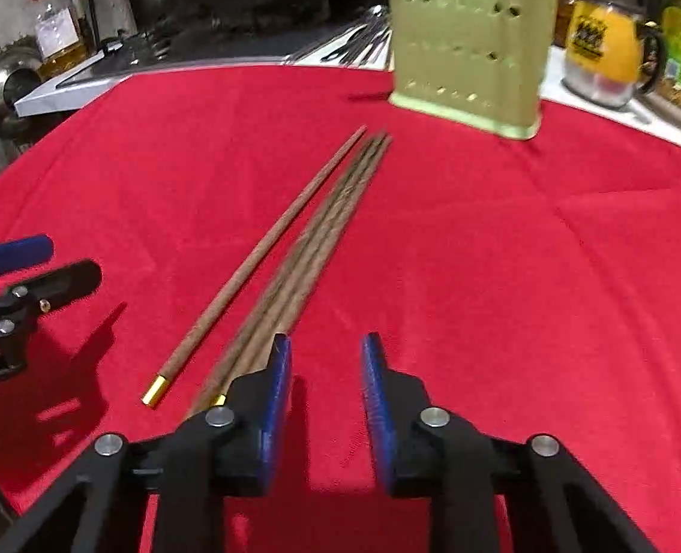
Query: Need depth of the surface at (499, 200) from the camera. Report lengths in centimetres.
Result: roughly 22.1 centimetres
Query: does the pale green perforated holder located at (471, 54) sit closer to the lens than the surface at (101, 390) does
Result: no
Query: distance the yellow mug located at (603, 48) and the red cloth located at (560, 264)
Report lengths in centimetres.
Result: roughly 31.5 centimetres
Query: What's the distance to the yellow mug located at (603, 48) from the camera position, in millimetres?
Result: roughly 276 millimetres
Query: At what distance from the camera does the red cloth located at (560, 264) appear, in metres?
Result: roughly 0.183 metres
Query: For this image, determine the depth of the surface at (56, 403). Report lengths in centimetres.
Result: roughly 14.2 centimetres
